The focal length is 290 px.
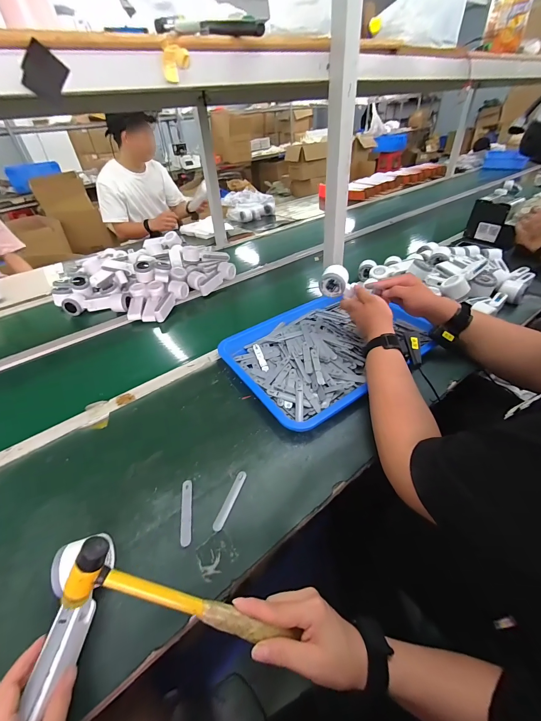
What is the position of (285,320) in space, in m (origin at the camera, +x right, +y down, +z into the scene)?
(0.040, -0.109, 0.794)

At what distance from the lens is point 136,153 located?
154.2cm

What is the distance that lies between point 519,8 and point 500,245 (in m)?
0.666

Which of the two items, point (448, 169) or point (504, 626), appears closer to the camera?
point (504, 626)

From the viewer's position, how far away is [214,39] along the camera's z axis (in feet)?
1.496

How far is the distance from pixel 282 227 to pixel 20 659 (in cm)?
163.2

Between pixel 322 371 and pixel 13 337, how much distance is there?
1.808 meters

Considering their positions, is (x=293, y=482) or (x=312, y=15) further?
(x=312, y=15)

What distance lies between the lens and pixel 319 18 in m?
0.658

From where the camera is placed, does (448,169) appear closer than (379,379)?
No

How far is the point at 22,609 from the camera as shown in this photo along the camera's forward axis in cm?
37.3

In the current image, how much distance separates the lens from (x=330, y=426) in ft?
1.803

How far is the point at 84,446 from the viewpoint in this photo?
0.554m

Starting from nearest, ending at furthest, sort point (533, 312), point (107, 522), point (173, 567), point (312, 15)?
point (173, 567) < point (107, 522) < point (312, 15) < point (533, 312)

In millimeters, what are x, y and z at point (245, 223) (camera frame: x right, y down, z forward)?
(-143, -779, 1665)

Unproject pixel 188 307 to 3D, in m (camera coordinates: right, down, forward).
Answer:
(-0.273, -0.175, 0.968)

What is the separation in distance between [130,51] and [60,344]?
0.729m

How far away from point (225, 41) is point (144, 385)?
0.641 metres

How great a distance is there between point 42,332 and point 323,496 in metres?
1.747

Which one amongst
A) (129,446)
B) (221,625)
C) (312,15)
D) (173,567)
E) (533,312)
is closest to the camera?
(221,625)

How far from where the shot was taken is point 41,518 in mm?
458

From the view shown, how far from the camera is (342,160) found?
658 millimetres

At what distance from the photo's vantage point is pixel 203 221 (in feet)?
5.174
